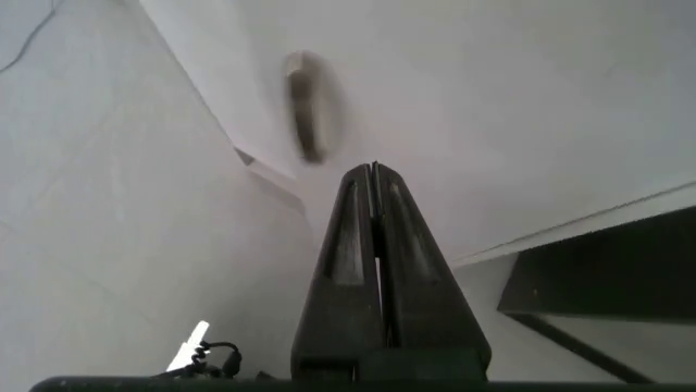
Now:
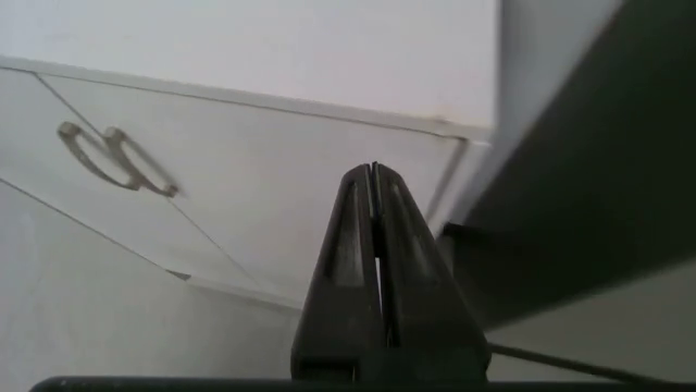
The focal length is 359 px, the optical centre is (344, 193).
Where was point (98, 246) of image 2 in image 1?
[168, 106]
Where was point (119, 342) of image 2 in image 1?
[173, 207]
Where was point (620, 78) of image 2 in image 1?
out of view
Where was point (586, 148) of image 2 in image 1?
out of view
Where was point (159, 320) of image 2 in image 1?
[215, 198]
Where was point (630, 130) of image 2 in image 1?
out of view
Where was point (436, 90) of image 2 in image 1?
out of view
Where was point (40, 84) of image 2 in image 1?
out of view
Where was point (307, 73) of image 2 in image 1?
out of view
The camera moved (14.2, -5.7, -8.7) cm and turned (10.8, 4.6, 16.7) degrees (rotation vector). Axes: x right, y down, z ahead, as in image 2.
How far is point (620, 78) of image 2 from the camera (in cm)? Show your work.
In image 1: out of view, so can't triangulate
Depth by eye ≈ 39.6 cm
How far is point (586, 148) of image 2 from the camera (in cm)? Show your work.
In image 1: out of view, so can't triangulate
Depth by eye ≈ 43.6 cm
